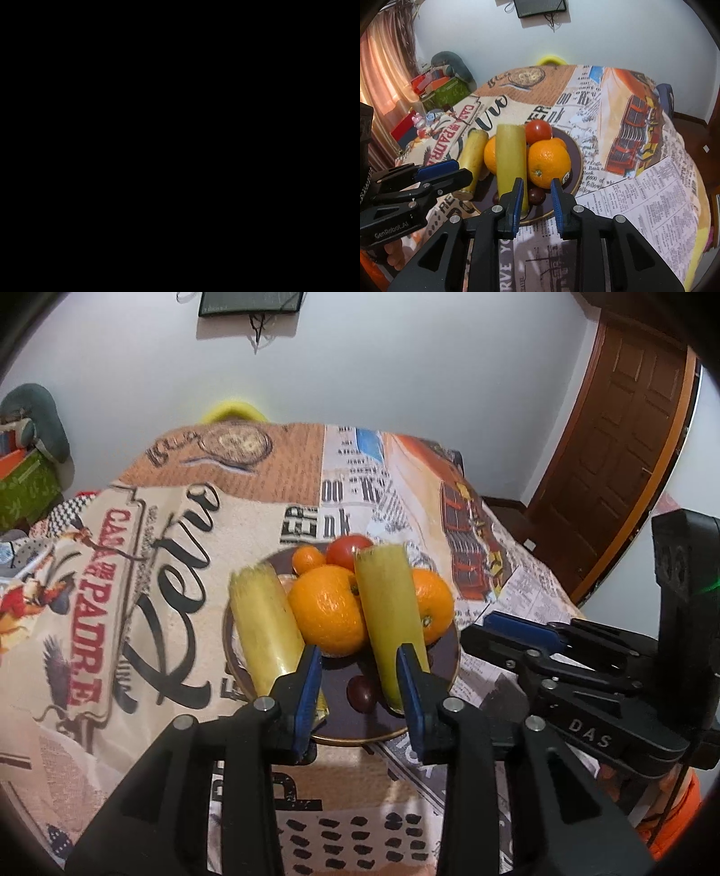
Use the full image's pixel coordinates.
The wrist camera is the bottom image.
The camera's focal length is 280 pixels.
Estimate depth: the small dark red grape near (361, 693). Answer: 183 mm
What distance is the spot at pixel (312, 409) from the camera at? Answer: 1044 mm
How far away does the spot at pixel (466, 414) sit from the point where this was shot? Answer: 1261 mm
